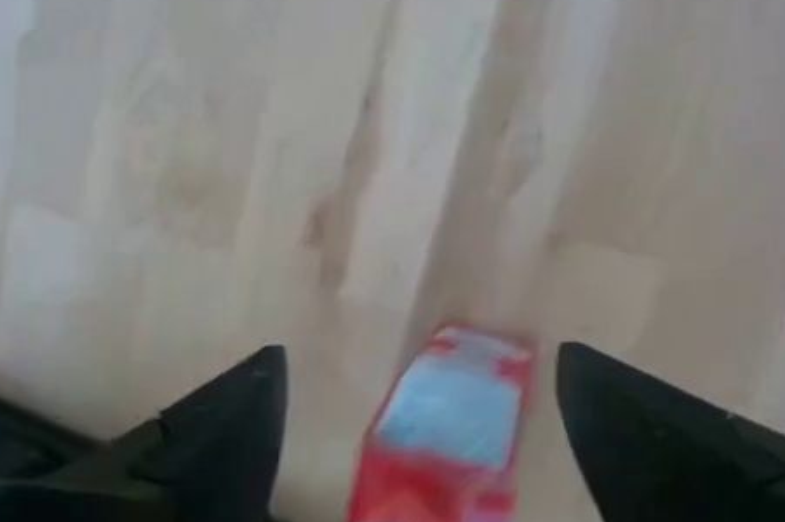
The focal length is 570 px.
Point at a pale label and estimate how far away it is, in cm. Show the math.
Location: (441, 442)
Edges: (391, 395), (517, 424)
Size in the image = √((517 - 391)² + (424 - 395)²) = 129 px
Real size ≈ 3.7 cm
Distance from the camera = focal length × real size / size in the image = 570 × 3.7 / 129 = 16.3 cm
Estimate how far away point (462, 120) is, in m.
0.239
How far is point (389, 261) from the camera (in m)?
0.259
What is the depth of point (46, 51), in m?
0.294
